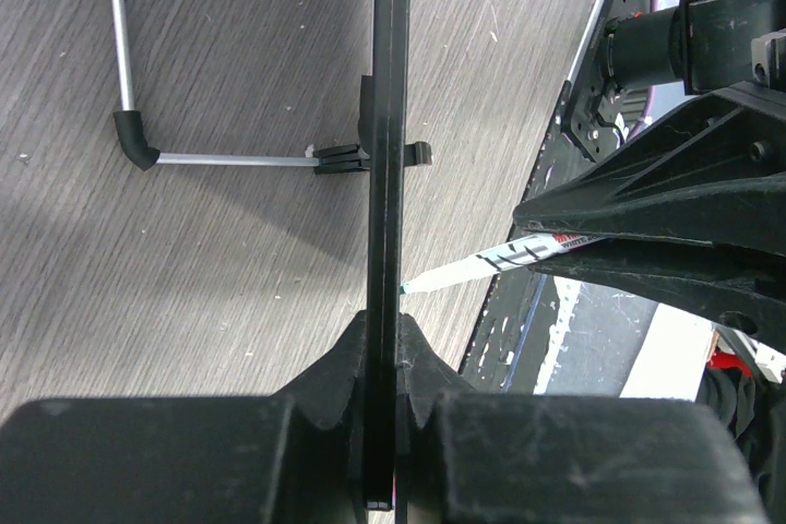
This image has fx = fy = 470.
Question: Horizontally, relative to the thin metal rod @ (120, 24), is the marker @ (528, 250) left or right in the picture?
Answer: Right

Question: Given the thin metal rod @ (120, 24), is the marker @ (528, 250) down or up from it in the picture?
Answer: Down

